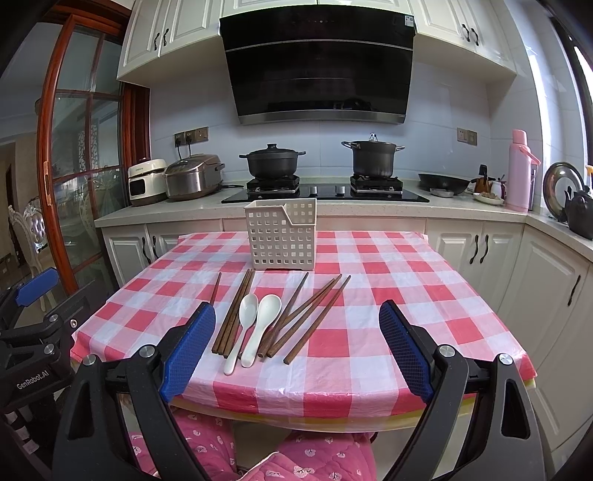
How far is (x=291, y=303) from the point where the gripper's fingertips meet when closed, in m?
0.267

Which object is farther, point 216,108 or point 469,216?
point 216,108

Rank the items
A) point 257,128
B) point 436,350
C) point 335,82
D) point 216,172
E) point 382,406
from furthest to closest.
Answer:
point 257,128
point 216,172
point 335,82
point 382,406
point 436,350

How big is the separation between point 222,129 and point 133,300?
1167 mm

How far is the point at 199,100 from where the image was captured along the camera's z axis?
1.142 metres

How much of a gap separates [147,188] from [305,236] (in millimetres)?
1012

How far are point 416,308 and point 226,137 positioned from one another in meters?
1.326

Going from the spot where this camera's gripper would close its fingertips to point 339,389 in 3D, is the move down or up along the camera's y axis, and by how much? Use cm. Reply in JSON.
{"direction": "down", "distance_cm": 13.3}

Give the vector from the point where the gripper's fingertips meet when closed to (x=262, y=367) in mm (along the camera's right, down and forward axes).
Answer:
(-46, 122, 134)

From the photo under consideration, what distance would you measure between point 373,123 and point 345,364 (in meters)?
1.274

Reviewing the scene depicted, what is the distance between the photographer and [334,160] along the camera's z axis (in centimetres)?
123.8

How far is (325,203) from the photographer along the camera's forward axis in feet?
2.450

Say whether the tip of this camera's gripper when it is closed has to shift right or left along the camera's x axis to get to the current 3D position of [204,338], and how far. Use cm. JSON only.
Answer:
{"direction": "left", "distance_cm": 4.6}

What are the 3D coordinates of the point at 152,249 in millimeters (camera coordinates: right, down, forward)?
(-653, 24, 880)

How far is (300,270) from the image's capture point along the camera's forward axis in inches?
20.18

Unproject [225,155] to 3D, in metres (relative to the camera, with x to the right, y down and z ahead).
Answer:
(-0.443, -0.544, 1.273)

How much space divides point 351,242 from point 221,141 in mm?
1054

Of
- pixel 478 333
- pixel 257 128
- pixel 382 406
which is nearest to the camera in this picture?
pixel 382 406

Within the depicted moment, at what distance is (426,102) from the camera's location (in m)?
1.030

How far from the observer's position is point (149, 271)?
0.526 m

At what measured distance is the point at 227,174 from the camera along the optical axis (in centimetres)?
131.6

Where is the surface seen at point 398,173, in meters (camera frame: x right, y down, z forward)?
(0.600, -0.426, 1.226)

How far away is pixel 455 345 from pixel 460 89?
5.207 feet

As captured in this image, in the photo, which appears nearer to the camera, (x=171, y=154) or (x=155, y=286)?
(x=155, y=286)

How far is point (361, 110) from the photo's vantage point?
3.334 feet

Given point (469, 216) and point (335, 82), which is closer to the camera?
point (469, 216)

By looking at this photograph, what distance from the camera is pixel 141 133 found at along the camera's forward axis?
1.181 meters
